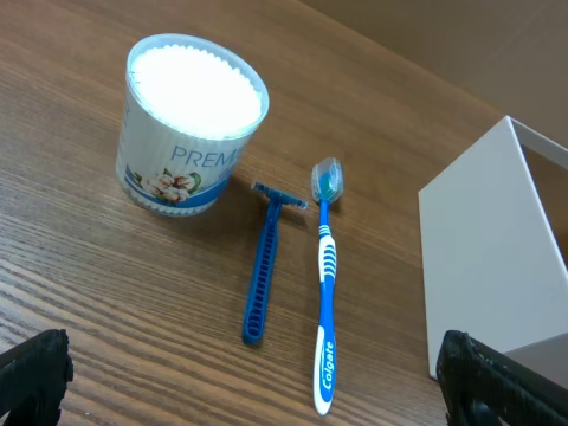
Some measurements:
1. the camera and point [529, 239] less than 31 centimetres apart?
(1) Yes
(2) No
1
